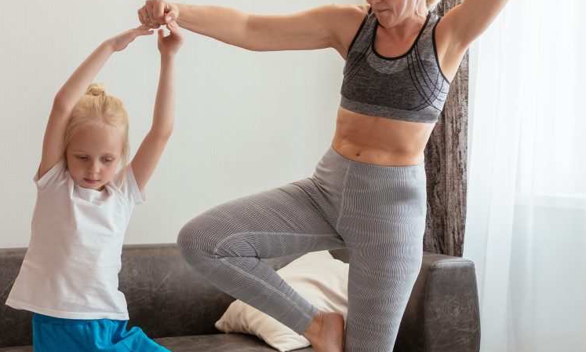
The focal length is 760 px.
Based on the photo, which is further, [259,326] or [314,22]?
[259,326]

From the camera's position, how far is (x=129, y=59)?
126 inches

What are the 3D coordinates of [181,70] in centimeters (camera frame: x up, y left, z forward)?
(47, 49, 333)

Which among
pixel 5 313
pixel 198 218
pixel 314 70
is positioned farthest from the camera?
pixel 314 70

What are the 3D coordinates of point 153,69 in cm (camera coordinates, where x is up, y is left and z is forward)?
(46, 60, 324)

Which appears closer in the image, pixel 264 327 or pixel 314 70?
pixel 264 327

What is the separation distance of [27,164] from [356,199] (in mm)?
1731

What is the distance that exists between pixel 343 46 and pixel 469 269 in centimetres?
111

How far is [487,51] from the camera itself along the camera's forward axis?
3.00 meters

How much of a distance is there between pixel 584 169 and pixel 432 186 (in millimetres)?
768

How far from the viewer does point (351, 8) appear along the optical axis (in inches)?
75.7

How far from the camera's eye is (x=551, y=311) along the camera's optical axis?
2707mm

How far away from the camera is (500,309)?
2.85 m

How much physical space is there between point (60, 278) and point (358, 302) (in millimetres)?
701

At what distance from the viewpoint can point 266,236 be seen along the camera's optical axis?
69.9 inches

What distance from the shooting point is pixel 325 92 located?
3668 millimetres

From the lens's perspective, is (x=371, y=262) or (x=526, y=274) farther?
(x=526, y=274)

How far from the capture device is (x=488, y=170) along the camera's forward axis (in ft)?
9.83

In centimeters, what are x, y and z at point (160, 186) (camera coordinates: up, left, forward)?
(-5, 58, 327)

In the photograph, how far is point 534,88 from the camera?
9.13 feet

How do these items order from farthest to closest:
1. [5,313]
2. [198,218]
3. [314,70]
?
[314,70] → [5,313] → [198,218]

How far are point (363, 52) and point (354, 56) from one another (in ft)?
0.09

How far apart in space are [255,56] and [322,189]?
5.75ft
